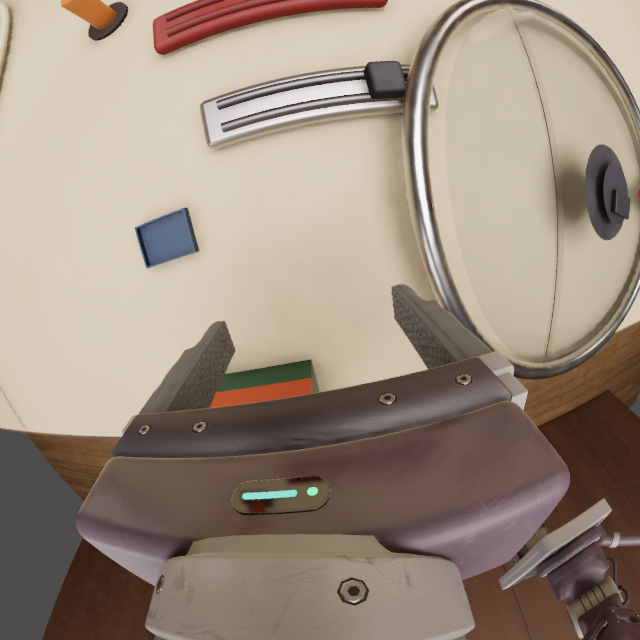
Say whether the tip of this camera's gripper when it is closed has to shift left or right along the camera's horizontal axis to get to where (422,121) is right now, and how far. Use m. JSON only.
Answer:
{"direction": "right", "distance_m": 0.085}

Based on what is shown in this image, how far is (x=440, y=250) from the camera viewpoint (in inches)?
8.48

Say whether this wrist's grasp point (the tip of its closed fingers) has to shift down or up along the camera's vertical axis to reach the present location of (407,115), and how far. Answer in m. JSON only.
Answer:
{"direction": "up", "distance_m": 0.157}

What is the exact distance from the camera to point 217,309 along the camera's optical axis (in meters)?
0.287

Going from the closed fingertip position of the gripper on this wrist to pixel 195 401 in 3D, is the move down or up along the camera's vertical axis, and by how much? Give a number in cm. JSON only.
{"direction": "down", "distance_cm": 3.9}

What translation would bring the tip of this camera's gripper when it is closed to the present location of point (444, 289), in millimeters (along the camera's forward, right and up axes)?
(44, 114, 26)

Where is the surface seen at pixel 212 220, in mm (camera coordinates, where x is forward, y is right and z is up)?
(252, -104, 96)

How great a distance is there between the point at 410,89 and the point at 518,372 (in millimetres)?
313

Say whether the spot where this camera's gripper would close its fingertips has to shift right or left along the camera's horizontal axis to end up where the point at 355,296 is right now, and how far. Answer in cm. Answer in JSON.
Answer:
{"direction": "right", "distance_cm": 4.2}

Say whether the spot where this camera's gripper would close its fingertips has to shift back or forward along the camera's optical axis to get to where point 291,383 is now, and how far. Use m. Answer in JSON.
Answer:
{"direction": "forward", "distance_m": 0.087}

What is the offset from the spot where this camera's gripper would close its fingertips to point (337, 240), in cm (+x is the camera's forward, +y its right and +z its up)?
(7.8, 2.3, 7.5)

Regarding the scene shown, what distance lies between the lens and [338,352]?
0.310 metres

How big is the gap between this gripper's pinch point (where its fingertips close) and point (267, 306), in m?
0.113

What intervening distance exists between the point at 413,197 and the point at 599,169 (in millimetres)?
232

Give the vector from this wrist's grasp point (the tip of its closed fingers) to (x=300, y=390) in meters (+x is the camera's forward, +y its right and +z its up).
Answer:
(0.079, -0.012, -0.067)

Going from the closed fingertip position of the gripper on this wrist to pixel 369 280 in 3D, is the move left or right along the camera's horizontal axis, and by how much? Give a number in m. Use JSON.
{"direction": "right", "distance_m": 0.056}

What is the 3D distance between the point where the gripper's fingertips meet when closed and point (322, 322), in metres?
0.111

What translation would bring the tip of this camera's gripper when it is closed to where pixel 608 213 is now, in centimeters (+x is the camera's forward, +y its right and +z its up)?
(-1.3, 30.7, 11.1)

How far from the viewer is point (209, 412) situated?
75mm

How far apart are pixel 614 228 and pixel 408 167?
27.3 cm
